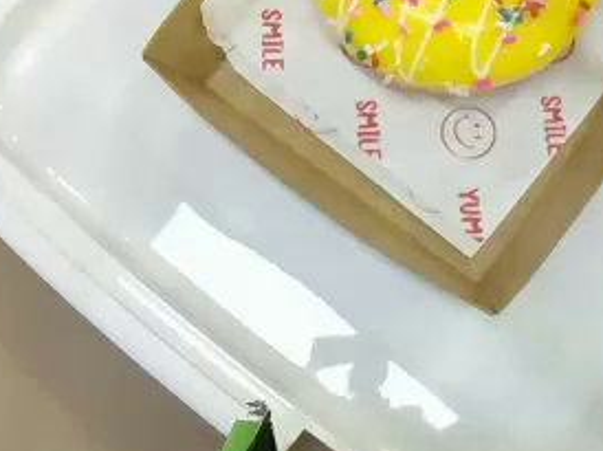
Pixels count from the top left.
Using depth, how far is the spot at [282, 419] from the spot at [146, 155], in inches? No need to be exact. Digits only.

4

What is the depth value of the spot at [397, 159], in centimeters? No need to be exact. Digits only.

25

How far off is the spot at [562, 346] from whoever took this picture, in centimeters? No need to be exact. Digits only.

24

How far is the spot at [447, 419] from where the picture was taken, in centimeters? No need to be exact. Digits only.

24

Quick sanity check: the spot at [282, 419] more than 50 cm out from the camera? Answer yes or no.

No

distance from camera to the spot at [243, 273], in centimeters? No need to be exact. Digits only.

25

